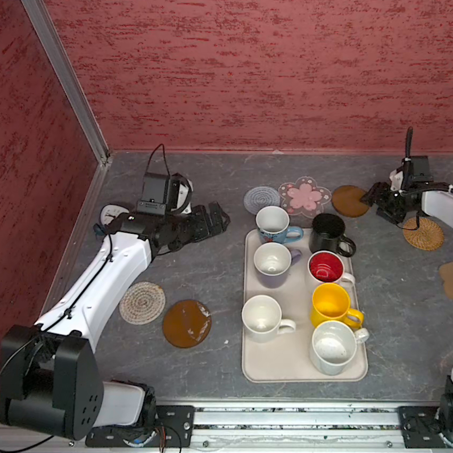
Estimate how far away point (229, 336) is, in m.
0.876
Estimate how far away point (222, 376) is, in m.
0.825
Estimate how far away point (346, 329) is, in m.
0.794
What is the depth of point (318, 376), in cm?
81.7
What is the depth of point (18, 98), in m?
0.866
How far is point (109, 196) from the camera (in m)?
1.132
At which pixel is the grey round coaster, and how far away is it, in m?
(256, 198), 1.119 m
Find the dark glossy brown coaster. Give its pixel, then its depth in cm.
(187, 323), 88.8 cm
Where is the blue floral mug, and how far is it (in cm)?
(272, 221), 100.2 cm
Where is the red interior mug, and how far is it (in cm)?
(324, 266), 95.6 cm
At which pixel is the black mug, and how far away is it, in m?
(327, 228), 0.954 m
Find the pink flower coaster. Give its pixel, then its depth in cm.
(306, 197), 112.7 cm
